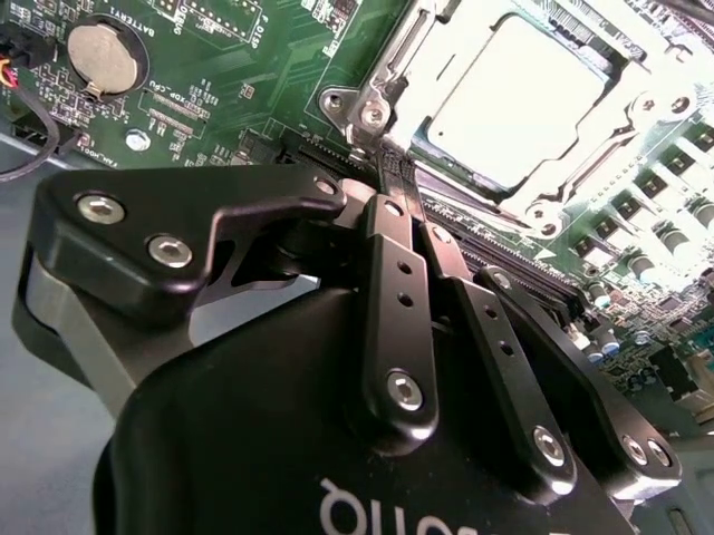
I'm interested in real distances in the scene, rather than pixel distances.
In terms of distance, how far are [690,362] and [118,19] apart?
27.2cm

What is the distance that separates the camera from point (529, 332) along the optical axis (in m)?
0.11

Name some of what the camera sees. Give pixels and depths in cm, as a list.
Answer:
- cpu [515,88]: 13.0 cm
- cover [446,67]: 12.7 cm

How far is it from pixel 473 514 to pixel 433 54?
0.376 ft

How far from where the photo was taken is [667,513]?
0.17m

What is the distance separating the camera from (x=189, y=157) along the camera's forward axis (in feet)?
0.51

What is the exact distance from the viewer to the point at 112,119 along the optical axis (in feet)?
0.49

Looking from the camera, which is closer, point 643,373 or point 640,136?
point 640,136

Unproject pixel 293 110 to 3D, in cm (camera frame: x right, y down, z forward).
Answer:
(-2.0, -5.1, 14.5)

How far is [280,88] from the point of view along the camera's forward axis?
5.51 inches

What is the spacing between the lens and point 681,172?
148 millimetres

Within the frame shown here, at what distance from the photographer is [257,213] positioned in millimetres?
97

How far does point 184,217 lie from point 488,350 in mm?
64

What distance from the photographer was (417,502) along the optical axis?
0.206 feet

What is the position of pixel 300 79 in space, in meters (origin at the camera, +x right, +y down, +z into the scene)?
(-0.017, -0.058, 0.138)

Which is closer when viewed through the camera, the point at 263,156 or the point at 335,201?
the point at 335,201

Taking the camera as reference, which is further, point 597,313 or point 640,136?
point 597,313

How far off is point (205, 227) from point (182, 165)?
8.8 cm
